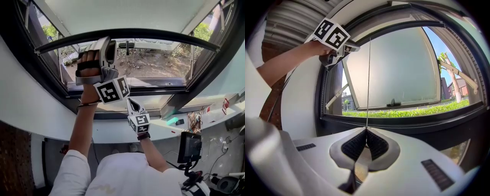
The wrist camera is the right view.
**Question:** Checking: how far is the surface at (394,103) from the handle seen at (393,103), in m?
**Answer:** ~0.010 m

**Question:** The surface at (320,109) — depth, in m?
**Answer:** Somewhere near 0.333 m.

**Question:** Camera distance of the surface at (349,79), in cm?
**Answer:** That's 57.7 cm.

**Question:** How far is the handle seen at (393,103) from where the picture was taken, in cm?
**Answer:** That's 44.8 cm.

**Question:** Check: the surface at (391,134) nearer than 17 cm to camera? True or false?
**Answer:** True

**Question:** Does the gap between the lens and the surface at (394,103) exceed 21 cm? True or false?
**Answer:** True

